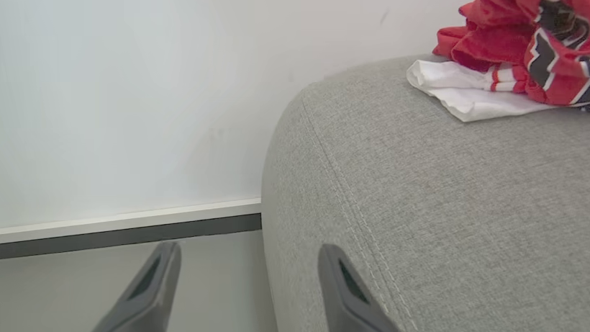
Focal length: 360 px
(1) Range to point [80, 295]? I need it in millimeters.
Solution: Close to 506 millimeters.
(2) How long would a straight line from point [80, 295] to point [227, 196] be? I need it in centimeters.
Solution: Somewhere around 29.5 centimeters.
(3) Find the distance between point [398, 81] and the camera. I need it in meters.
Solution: Roughly 0.314 meters.
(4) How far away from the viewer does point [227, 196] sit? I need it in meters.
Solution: Roughly 0.598 meters.
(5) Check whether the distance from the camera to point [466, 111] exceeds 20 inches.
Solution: No.
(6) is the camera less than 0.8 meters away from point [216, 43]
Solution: Yes.
